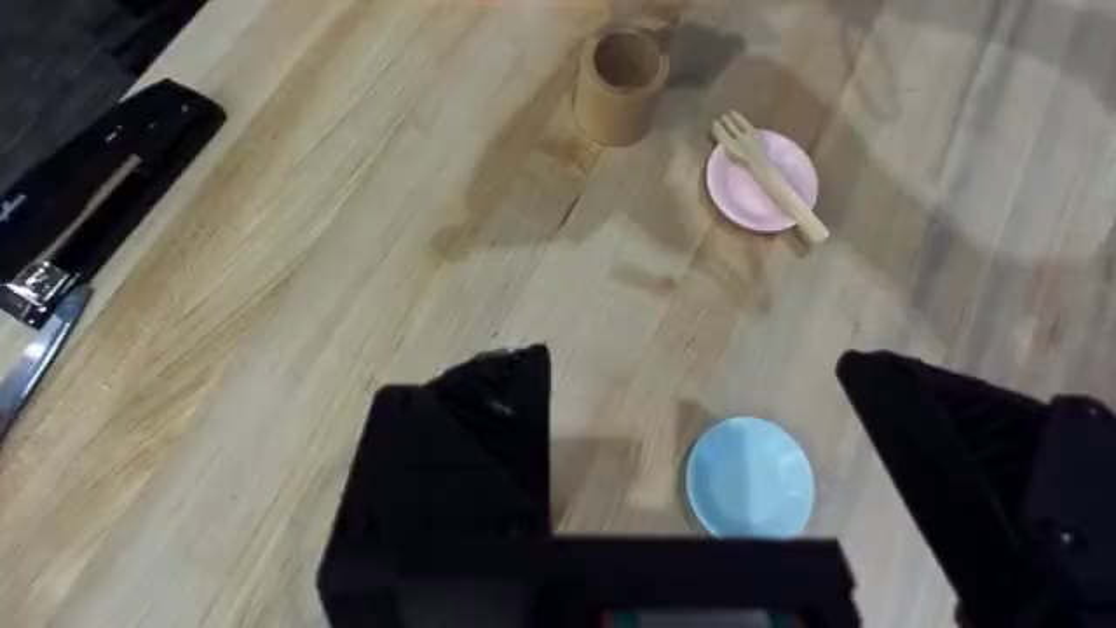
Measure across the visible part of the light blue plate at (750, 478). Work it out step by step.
Actual size ≈ 7.9 cm
Edge pixels: (686, 477), (813, 477)
Size in the image = 813 − 686 = 127 px
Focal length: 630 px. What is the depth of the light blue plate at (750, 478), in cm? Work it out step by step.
Depth = focal length × actual size / size in the image = 630 × 7.9 / 127 = 39.2 cm
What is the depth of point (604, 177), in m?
0.45
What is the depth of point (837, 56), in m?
0.49
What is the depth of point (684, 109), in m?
0.47
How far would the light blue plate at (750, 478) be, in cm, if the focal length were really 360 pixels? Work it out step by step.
Depth = focal length × actual size / size in the image = 360 × 7.9 / 127 = 22.4 cm
